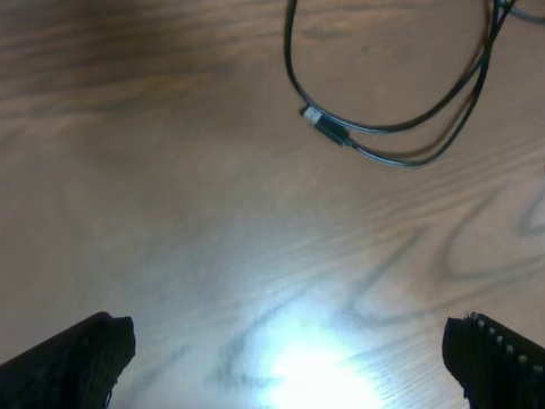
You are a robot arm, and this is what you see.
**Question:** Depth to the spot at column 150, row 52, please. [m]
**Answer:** Maybe 0.279 metres.

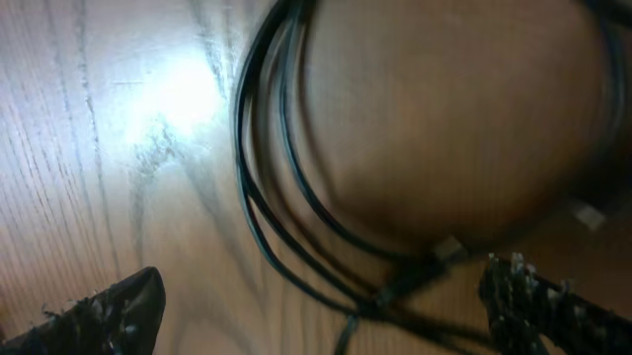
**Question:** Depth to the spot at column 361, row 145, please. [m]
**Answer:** Maybe 0.145 metres.

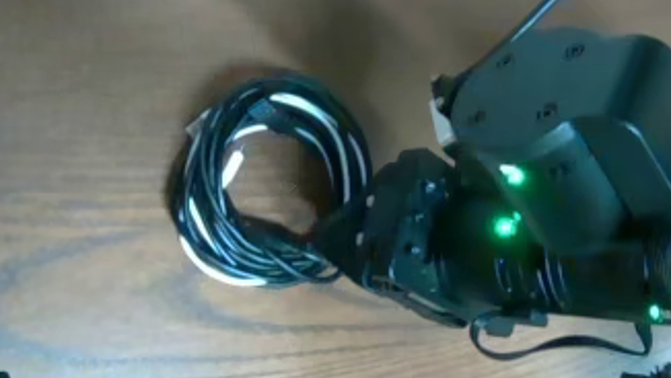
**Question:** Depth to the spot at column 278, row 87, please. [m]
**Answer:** Maybe 0.421 metres.

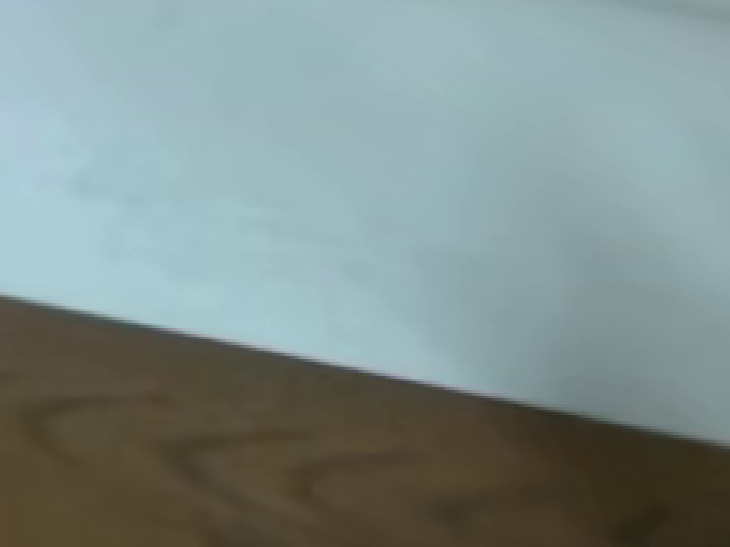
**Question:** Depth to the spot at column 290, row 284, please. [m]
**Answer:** Maybe 0.676 metres.

